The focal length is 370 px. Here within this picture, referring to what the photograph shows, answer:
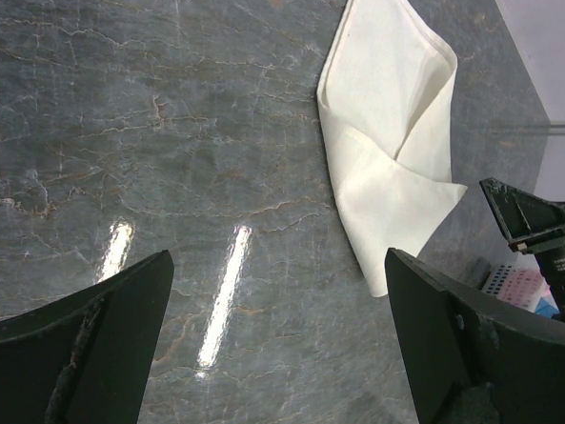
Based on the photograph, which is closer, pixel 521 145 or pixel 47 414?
pixel 47 414

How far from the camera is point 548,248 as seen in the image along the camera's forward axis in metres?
0.435

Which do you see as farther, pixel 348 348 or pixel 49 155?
pixel 348 348

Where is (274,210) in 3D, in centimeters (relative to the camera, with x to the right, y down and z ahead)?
(-0.7, -0.2, 33.6)

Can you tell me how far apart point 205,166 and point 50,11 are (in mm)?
130

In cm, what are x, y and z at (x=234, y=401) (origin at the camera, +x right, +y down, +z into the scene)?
(-4.4, 17.3, 33.9)

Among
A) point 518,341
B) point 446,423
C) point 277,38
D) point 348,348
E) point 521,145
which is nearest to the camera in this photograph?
point 518,341

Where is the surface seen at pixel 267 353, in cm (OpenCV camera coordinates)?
(-1.5, 13.5, 35.7)

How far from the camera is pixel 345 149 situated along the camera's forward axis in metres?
0.383

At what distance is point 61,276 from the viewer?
227 millimetres

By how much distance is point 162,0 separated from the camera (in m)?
0.242

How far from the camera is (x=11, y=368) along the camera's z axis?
6.2cm

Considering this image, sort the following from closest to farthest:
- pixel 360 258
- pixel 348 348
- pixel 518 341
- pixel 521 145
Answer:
1. pixel 518 341
2. pixel 360 258
3. pixel 348 348
4. pixel 521 145

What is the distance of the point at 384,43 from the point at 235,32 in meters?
0.194

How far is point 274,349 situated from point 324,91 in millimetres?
252

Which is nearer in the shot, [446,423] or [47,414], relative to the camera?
[47,414]

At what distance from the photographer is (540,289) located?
63.3 cm

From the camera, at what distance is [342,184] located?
387 millimetres

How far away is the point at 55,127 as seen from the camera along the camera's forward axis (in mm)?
213

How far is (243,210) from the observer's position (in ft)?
1.025

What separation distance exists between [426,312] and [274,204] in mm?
236

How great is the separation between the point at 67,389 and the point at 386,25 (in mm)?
429

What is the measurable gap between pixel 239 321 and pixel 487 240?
57.8 cm
